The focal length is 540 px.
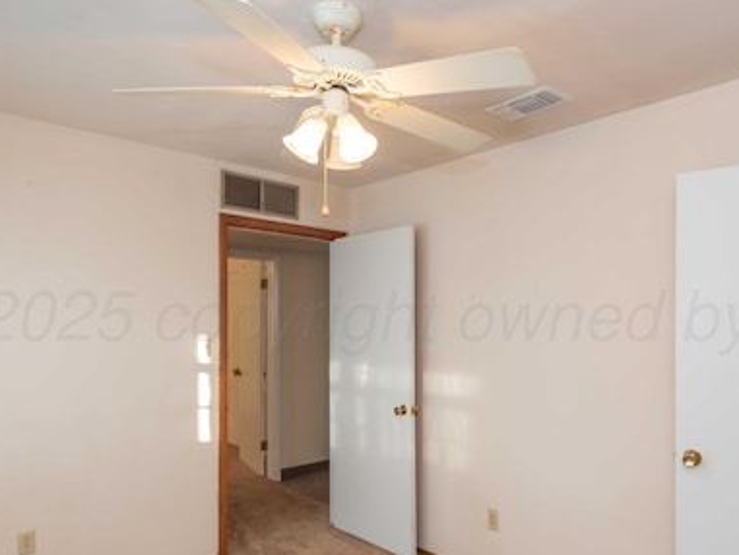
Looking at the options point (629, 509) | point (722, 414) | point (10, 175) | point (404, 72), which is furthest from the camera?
point (10, 175)

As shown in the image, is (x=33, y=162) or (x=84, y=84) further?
(x=33, y=162)

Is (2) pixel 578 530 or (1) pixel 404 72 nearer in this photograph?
(1) pixel 404 72

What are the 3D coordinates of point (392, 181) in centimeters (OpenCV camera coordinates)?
(18, -65, 377)

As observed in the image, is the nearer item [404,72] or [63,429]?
[404,72]

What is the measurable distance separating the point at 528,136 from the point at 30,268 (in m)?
2.64

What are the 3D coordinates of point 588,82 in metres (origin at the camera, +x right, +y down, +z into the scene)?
(0.92, -0.80, 2.22)

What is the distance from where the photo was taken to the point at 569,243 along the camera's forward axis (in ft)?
8.73

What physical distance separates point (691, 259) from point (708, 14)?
2.87ft

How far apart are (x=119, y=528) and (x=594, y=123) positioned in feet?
10.9

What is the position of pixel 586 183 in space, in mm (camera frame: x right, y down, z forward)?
(1092, -463, 2621)

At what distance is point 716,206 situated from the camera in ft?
6.60

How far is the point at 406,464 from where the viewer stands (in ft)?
10.7

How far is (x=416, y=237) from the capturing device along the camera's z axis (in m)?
3.54

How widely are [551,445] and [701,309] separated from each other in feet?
3.43

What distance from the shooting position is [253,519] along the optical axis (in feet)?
13.2

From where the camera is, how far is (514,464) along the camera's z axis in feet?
9.26

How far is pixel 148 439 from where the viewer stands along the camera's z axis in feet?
10.3

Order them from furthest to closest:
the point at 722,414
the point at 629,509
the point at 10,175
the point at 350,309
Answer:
1. the point at 350,309
2. the point at 10,175
3. the point at 629,509
4. the point at 722,414

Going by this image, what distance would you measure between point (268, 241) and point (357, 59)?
3.38 m

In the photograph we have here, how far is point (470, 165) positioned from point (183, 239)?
1764 mm

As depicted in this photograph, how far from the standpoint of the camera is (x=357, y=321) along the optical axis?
12.3 feet

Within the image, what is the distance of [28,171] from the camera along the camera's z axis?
2.92 meters
